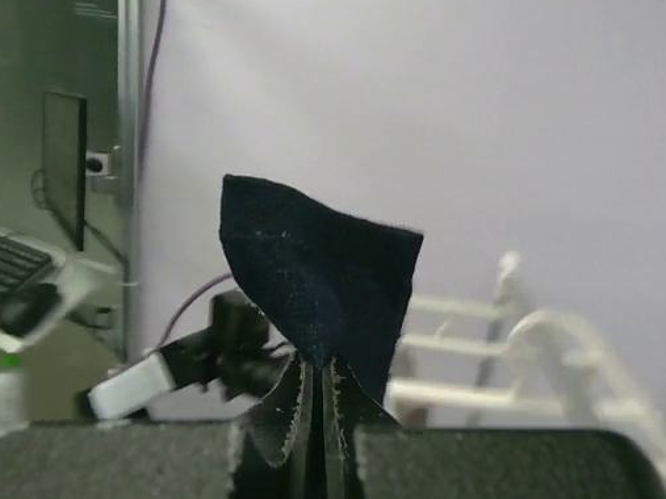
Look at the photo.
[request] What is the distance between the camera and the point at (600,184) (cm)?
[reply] That's 84.6cm.
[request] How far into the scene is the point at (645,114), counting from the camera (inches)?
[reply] Maybe 31.6in.
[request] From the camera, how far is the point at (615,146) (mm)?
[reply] Its depth is about 823mm.
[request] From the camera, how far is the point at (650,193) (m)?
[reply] 0.851m or so.
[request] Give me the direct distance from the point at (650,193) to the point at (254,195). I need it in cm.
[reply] It comes to 88.8cm.
